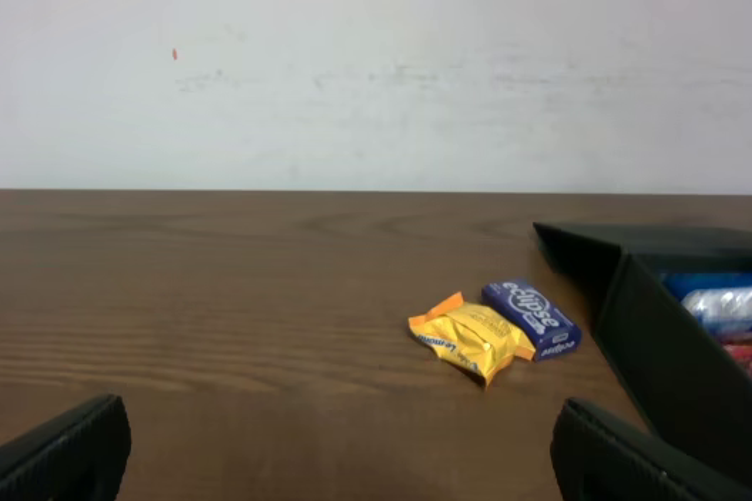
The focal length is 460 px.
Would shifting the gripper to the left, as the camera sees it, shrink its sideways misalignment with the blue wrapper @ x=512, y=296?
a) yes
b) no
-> b) no
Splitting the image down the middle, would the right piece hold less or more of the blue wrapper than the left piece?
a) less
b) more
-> b) more
